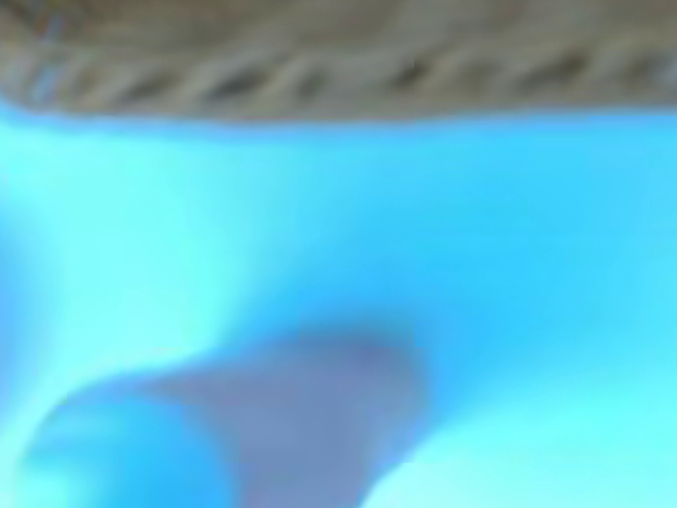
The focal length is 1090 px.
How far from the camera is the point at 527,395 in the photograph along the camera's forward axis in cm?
24.5

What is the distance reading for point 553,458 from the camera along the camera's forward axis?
243 mm

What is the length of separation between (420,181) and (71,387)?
0.097m

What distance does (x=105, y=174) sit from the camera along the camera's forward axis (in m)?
0.266

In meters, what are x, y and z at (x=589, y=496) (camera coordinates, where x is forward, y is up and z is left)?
(0.241, -0.055, -0.057)

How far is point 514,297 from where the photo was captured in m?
0.246

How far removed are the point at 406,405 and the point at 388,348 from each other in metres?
0.015

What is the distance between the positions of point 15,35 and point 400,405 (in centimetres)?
10.6

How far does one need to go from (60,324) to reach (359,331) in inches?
2.85

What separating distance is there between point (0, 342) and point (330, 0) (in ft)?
0.370

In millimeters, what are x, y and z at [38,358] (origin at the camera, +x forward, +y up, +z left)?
(267, -25, 72)

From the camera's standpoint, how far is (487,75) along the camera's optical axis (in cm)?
18.2

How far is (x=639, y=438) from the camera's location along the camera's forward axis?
0.239m

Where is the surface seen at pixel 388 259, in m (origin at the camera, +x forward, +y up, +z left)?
(0.252, -0.001, -0.011)

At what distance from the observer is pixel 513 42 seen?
0.185m

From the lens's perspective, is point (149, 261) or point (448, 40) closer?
point (448, 40)

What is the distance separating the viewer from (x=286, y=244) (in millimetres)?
257

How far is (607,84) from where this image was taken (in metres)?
0.179

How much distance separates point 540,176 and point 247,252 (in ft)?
0.231

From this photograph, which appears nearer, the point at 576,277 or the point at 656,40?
the point at 656,40
